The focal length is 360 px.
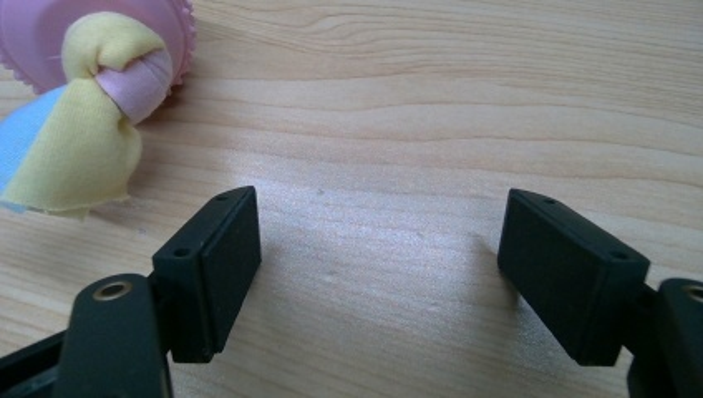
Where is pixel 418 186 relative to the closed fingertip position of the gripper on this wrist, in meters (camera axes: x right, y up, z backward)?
(0.012, 0.010, -0.001)

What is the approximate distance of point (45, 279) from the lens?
0.099 metres

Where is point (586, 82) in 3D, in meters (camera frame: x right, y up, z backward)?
(0.090, 0.045, -0.137)

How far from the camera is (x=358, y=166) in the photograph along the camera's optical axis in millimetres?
117

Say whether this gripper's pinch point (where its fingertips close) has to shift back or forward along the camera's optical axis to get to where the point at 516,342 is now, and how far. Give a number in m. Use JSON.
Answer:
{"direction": "back", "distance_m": 0.021}

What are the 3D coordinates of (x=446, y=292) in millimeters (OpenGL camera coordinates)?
(26, -25, -98)

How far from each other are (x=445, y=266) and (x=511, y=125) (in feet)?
0.194

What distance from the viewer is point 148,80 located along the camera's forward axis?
0.092 meters

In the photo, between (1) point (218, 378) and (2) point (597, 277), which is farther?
(1) point (218, 378)

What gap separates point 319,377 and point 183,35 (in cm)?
10.5

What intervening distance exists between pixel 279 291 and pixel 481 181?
7.0cm

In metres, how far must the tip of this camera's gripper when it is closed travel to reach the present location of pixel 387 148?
0.025

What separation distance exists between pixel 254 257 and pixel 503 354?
6.7 cm

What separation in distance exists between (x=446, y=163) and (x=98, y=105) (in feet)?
0.320

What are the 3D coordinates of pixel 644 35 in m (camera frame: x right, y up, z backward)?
(0.123, 0.068, -0.150)

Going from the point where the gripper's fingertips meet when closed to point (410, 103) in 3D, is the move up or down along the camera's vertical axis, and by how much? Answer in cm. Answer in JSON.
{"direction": "up", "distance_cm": 4.1}

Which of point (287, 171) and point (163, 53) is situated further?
point (287, 171)

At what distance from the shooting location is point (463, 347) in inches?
3.58

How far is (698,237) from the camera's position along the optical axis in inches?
4.16

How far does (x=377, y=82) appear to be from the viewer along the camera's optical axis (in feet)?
0.445

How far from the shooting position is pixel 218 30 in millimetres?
149

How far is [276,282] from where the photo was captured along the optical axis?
3.89 inches

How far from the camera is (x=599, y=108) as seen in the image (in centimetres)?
13.0

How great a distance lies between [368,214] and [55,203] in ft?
0.254

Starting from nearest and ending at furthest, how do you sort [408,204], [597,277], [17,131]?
1. [597,277]
2. [17,131]
3. [408,204]

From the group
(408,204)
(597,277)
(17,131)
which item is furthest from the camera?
(408,204)

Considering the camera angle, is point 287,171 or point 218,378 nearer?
point 218,378
